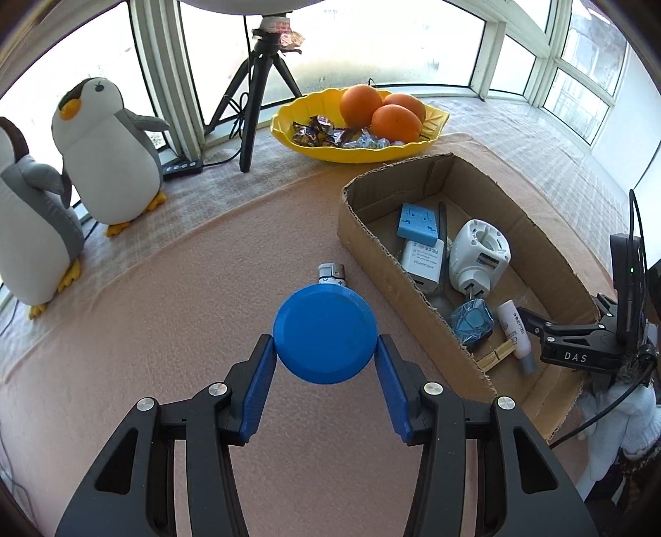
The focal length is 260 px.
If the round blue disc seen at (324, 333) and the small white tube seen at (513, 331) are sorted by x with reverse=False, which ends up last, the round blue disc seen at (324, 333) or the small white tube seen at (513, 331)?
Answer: The small white tube
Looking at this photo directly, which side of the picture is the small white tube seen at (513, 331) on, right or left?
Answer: Right
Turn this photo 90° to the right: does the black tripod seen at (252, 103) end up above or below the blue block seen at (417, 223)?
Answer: Above
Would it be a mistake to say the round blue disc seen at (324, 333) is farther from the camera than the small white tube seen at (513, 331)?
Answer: Yes
